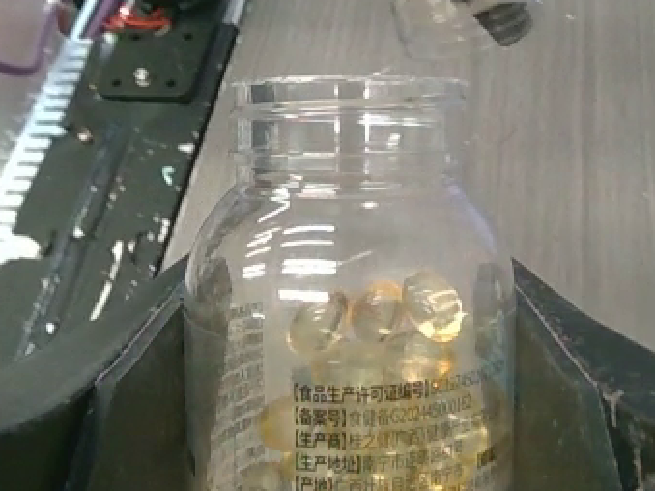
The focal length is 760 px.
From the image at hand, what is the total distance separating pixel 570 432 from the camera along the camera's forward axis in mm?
85

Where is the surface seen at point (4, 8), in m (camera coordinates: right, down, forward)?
(-0.246, -0.181, 0.575)

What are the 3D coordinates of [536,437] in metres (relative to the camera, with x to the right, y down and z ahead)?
(0.028, 0.026, 0.104)

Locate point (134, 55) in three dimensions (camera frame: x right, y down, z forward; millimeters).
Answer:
(-129, -128, 506)

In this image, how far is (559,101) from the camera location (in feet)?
1.384

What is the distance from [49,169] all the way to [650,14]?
383mm

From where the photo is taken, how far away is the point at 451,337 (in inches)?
3.98

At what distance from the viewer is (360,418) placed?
0.097 meters

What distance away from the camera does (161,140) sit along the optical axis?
0.476 m

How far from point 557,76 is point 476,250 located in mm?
356

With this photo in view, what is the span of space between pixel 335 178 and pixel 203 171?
1.204 feet

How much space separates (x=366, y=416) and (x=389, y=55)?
39.8 cm

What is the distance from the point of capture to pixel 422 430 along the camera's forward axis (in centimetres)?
9.9

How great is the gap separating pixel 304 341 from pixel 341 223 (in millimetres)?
16

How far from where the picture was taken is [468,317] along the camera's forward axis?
0.339 ft

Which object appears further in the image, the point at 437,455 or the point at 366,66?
the point at 366,66

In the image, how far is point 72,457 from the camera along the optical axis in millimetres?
78

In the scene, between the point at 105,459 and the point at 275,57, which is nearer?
the point at 105,459

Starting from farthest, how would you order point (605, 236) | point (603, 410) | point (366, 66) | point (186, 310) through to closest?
point (366, 66) > point (605, 236) > point (186, 310) > point (603, 410)

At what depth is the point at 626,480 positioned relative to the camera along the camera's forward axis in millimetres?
67

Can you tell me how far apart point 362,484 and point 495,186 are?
12.83 inches

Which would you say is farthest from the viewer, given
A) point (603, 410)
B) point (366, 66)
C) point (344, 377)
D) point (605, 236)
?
point (366, 66)

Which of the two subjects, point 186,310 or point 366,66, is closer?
point 186,310
